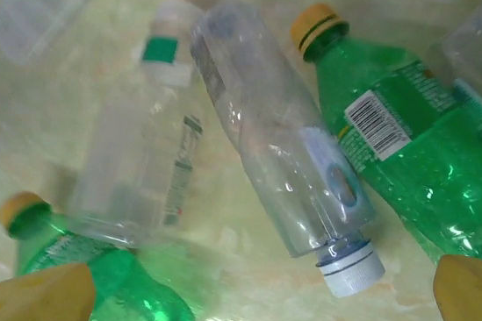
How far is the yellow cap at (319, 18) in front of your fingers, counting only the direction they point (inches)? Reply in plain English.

Counting only the direction the gripper points, the yellow cap at (319, 18) is ahead of the jaw tips by 5.3 in.

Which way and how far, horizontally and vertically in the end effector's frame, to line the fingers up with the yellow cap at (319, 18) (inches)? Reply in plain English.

The in-plane displacement from the gripper axis to the yellow cap at (319, 18) amounts to 1.3 in right and 2.2 in up.

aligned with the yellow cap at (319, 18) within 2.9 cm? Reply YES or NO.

NO

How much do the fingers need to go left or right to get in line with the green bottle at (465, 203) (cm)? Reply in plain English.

The TCP must translate sideways to align with the green bottle at (465, 203), by 9.2 cm right.

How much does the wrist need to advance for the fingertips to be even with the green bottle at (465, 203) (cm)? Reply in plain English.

The along-axis distance from the fingertips to the green bottle at (465, 203) works out to 5.7 cm.

